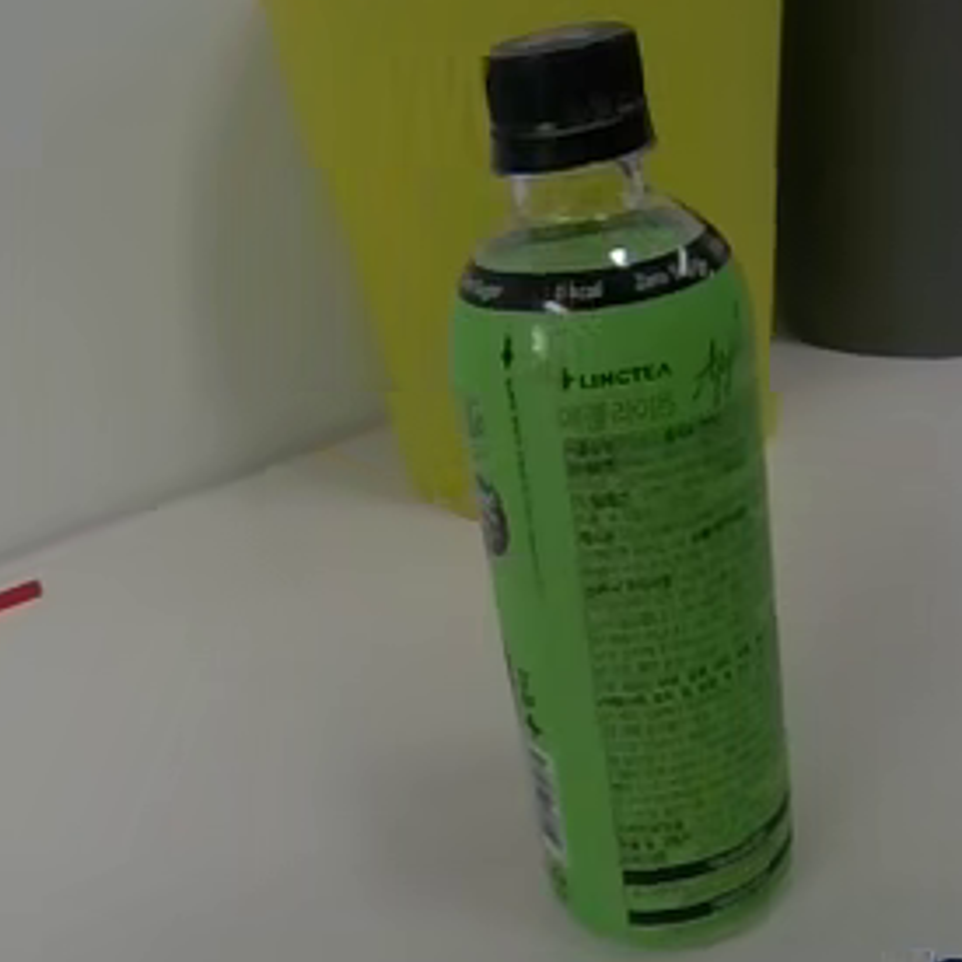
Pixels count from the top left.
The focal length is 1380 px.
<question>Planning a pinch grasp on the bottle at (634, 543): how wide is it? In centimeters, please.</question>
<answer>The bottle at (634, 543): about 6.0 cm.</answer>
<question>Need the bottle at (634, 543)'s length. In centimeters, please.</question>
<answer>Probably 20.3 cm.</answer>
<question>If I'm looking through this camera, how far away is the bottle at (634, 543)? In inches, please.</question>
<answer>The bottle at (634, 543) sits about 10.9 in away.</answer>
